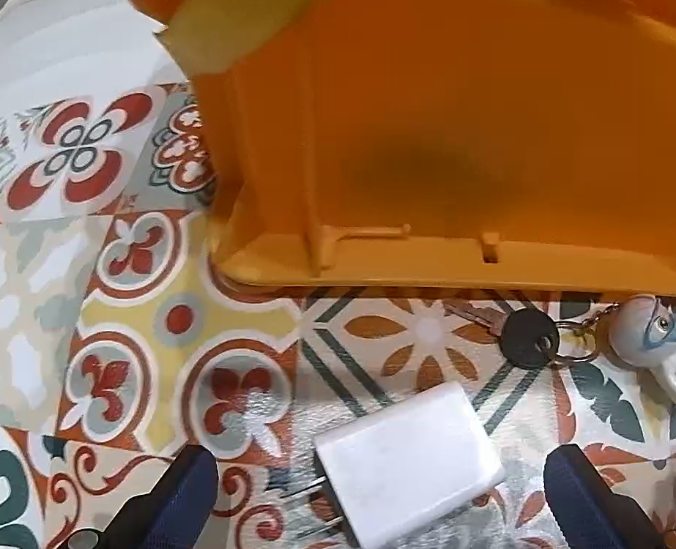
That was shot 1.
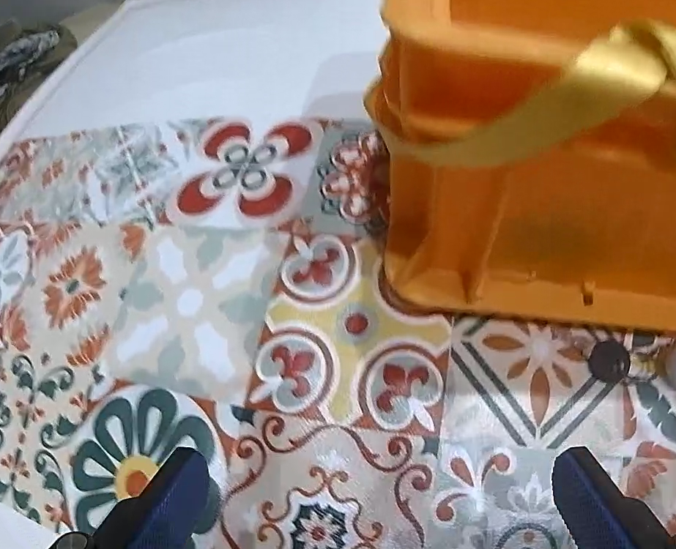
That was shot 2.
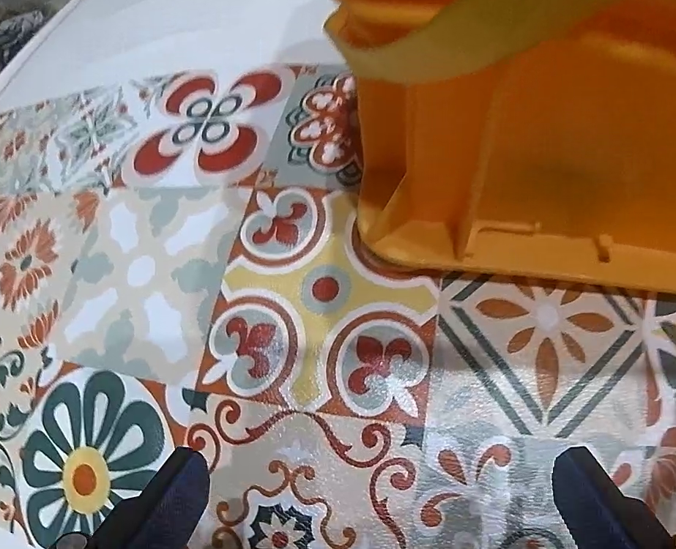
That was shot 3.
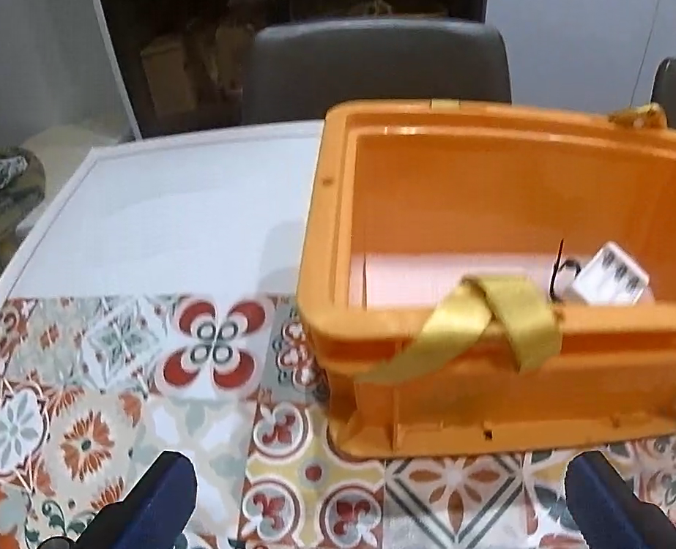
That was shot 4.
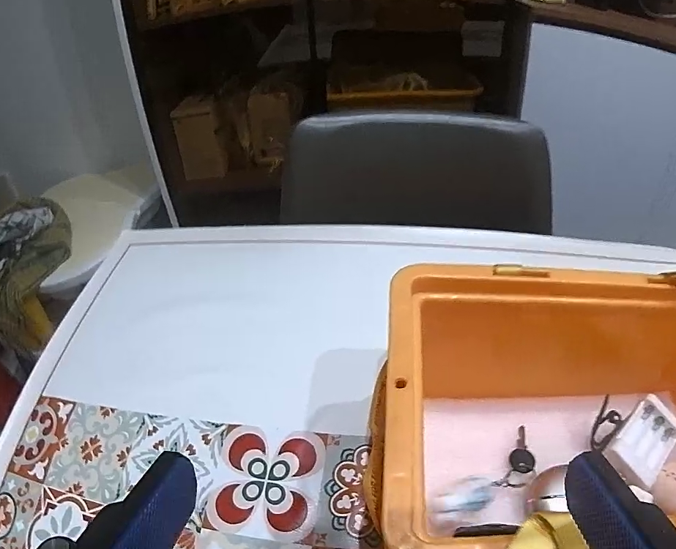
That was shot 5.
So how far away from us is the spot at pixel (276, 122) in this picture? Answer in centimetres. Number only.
109.5
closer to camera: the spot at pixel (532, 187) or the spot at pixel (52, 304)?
spot at pixel (532, 187)
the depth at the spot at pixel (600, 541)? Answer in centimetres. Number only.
7.5
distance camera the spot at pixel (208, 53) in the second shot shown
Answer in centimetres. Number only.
38.2
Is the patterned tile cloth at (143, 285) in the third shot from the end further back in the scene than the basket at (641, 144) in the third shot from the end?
yes
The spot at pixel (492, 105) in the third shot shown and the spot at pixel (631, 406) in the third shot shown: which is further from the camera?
spot at pixel (631, 406) in the third shot shown
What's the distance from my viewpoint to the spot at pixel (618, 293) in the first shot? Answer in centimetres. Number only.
16.1
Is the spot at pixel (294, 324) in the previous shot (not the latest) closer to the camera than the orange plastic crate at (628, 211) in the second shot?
no
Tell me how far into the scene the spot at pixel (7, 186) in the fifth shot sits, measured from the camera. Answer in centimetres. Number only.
148.5
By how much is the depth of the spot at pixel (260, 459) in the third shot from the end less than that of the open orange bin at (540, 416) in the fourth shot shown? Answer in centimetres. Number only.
10.0
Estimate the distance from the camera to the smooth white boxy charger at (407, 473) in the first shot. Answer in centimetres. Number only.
11.1
